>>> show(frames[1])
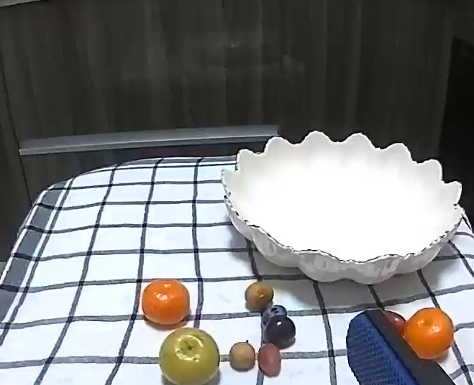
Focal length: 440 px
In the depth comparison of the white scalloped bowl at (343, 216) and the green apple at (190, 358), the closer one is the green apple.
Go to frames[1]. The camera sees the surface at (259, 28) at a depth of 0.85 metres.
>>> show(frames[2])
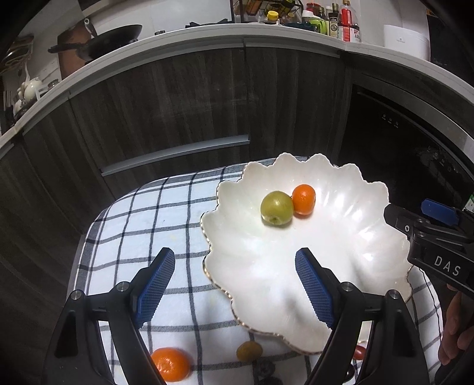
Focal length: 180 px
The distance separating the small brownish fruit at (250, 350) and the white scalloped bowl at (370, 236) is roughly 0.23 metres.
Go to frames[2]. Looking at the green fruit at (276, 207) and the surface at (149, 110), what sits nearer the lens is the green fruit at (276, 207).
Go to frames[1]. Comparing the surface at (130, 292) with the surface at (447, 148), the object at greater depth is the surface at (447, 148).
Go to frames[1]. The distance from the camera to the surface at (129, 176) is 0.63 metres.
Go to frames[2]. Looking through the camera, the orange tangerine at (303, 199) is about 0.25 metres away.
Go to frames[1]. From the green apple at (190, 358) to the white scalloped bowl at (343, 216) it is 0.30 metres.
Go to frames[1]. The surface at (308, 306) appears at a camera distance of 0.41 metres.
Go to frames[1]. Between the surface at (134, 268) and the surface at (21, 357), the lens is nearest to the surface at (21, 357).
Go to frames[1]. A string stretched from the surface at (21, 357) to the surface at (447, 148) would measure 0.95 metres.
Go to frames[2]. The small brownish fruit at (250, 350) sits 0.14 metres from the camera.
